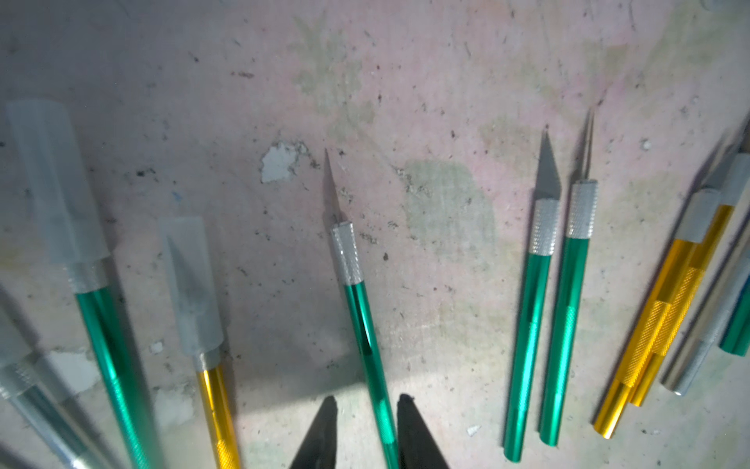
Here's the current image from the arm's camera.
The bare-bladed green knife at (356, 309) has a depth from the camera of ten centimetres.
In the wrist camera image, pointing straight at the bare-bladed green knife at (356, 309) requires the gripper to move up.
